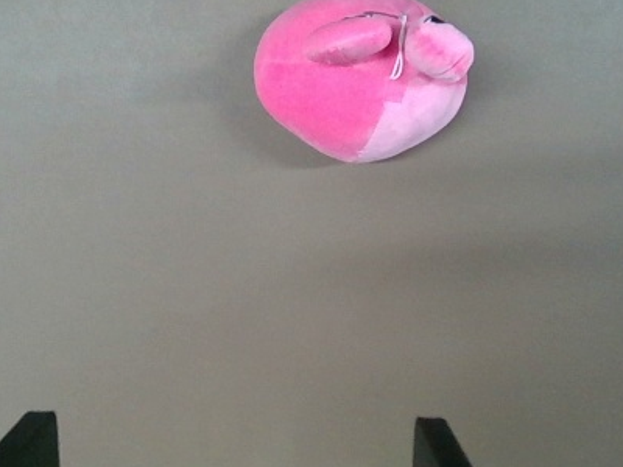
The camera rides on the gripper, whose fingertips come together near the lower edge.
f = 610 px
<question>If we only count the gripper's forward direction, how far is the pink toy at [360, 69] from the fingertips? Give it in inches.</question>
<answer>around 15.2 in</answer>
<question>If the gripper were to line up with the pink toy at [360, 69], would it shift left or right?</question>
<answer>right</answer>
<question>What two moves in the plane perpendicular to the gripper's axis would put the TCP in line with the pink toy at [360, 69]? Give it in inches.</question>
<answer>right 3.4 in, up 6.7 in</answer>
